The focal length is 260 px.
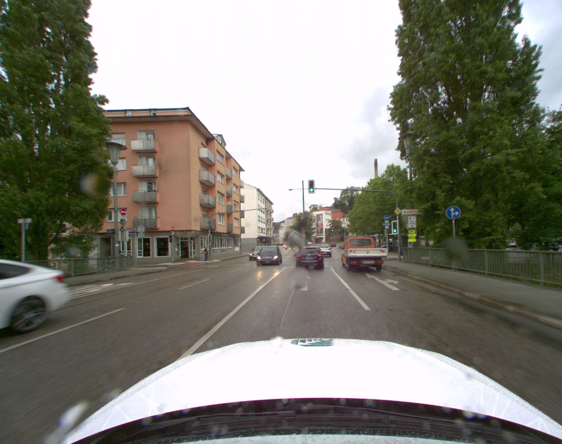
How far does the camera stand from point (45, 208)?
1854 centimetres

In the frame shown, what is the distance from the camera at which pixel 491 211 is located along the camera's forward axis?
1521 cm

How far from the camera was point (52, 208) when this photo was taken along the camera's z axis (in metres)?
19.1

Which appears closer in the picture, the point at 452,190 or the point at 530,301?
the point at 530,301

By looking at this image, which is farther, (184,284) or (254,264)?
(254,264)

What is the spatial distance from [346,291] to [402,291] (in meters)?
1.75

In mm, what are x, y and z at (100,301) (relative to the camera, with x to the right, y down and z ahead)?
(-5239, 2323, 8062)

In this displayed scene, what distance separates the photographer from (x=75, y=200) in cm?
2030

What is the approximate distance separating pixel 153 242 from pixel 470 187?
103ft

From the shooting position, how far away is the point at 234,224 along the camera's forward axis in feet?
147

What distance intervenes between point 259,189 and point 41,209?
53.3 m

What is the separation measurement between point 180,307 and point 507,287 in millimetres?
8946

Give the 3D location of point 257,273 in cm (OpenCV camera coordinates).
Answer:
(-123, 279, 1420)

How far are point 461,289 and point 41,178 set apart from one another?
2579cm

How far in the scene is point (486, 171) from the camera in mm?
14846

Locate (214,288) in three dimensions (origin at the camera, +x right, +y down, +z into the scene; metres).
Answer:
(-2.34, 2.38, 9.48)

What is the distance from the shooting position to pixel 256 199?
68.7m

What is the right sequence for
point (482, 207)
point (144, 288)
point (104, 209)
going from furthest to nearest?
point (104, 209), point (482, 207), point (144, 288)

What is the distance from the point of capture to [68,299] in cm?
629

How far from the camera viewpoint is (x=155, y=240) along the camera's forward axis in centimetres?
3163

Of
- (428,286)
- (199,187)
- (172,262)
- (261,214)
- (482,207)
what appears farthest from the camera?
(261,214)

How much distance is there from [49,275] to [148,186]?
29820mm

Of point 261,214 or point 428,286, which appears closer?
point 428,286
